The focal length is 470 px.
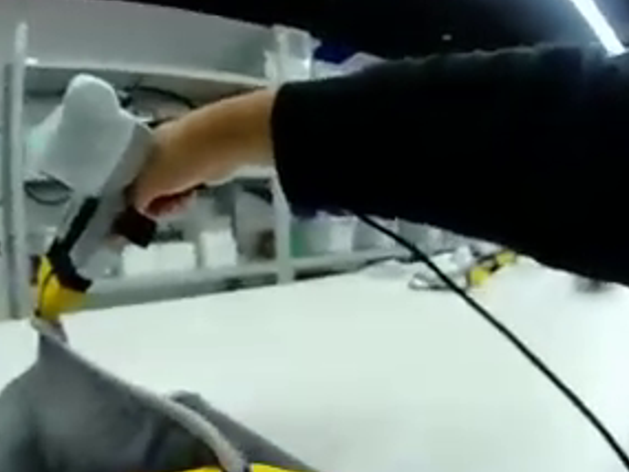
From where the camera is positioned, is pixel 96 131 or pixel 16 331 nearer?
pixel 96 131

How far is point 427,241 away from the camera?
4.009 metres

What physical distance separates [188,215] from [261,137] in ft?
9.402

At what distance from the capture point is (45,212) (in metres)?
2.412

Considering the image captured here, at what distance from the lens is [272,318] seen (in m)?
0.900

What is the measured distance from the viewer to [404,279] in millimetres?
1416

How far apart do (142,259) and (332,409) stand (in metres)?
2.260

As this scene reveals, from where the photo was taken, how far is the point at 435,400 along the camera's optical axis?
0.443 metres

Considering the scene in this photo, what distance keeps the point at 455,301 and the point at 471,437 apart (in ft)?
2.187

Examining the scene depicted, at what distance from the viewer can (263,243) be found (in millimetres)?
3425

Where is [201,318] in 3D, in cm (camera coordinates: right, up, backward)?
(-22.5, -16.7, -91.8)

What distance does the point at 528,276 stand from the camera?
1.302 metres

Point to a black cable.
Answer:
(608, 435)

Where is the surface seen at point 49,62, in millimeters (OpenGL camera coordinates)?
(-1228, 861, -1879)

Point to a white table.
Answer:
(440, 395)

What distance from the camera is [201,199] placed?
3.121 m

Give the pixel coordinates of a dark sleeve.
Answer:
(572,186)

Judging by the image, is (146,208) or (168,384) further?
(168,384)

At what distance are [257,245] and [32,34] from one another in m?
2.156

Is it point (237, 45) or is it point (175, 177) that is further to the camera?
point (237, 45)
